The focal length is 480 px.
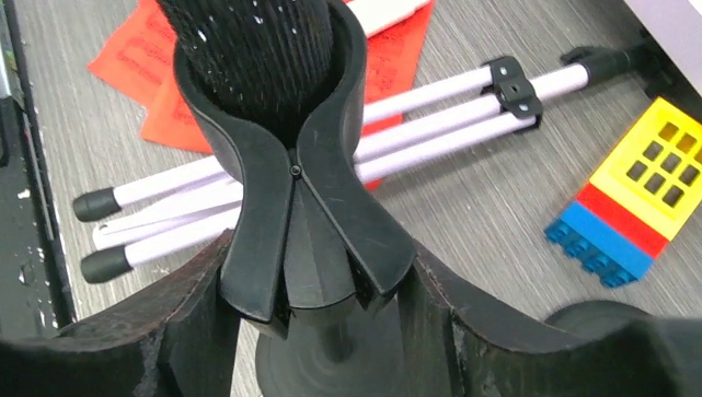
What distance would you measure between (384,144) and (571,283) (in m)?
0.169

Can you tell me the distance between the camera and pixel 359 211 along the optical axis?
11.3cm

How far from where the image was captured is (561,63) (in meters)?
0.419

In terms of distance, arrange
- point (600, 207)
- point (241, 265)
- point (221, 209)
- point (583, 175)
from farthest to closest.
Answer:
point (583, 175) → point (600, 207) → point (221, 209) → point (241, 265)

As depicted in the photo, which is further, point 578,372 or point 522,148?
point 522,148

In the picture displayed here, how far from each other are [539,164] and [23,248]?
412 millimetres

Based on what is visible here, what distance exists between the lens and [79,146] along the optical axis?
390 mm

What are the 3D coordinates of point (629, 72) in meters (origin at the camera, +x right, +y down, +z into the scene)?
(0.240, -0.109, 0.415)

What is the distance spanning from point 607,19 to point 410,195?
0.255 metres

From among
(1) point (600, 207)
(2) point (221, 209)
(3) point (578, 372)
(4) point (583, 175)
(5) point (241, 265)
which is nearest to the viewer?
(3) point (578, 372)

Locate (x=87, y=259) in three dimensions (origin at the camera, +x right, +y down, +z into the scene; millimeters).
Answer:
(-153, 36, 267)

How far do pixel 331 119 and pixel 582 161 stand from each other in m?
0.325

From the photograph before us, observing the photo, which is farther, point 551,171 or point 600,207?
point 551,171

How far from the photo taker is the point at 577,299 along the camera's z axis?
345 mm

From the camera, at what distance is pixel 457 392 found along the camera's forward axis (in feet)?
0.278

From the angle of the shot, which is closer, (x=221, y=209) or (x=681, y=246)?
(x=221, y=209)

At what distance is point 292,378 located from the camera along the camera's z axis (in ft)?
1.043

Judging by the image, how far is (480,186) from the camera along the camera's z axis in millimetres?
377

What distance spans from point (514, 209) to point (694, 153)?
0.431 ft

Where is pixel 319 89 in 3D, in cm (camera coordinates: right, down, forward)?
(-0.9, -3.0, 12.9)

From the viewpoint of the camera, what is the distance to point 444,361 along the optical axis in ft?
0.307

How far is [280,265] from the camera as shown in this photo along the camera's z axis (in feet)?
0.350

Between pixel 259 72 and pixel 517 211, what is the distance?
29.9cm
